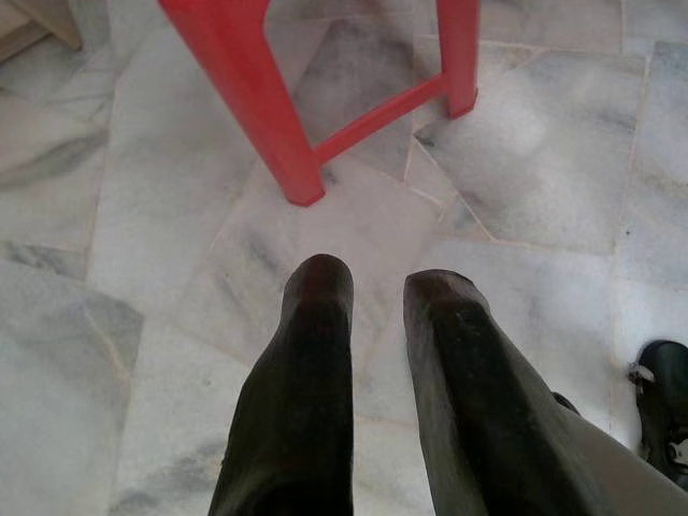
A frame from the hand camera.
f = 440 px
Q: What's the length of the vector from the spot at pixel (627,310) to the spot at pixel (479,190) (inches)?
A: My estimate is 10.4 inches.
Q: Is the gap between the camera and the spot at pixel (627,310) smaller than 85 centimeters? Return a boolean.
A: True
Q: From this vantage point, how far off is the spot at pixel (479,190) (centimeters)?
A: It's roughly 66.1 centimeters from the lens.
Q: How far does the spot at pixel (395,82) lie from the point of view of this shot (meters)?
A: The depth is 0.703 meters.
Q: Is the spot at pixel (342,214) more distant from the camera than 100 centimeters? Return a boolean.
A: False
